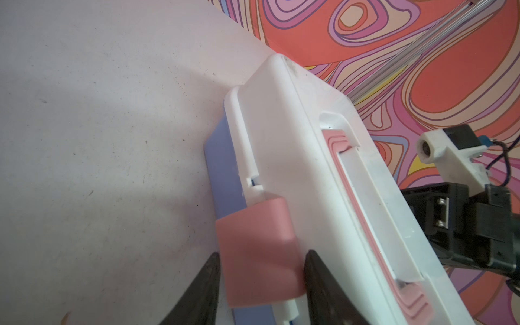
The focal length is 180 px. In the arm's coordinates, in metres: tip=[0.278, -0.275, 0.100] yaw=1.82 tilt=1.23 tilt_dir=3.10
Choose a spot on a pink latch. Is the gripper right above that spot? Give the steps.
Pink latch: pixel (254, 225)
Where the gripper would land: (261, 264)
Error right in the picture ≈ -0.006 m
Error up in the picture ≈ 0.017 m
Picture right, in the arm's axes = (cos(yaw), sin(yaw)) = (cos(1.82), sin(1.82)) = (-0.247, 0.969)
Picture up, in the arm's axes = (-sin(yaw), cos(yaw)) = (-0.969, -0.247)
Move = error right × picture right + error up × picture up = -0.006 × (-0.247, 0.969) + 0.017 × (-0.969, -0.247) = (-0.015, -0.010) m
New position = tip + move = (0.278, -0.275) + (-0.015, -0.010) = (0.263, -0.285) m
Distance to move = √((-0.015)² + (-0.010)²) = 0.018 m
Lined up (within 0.02 m)? 0.018 < 0.02, so yes
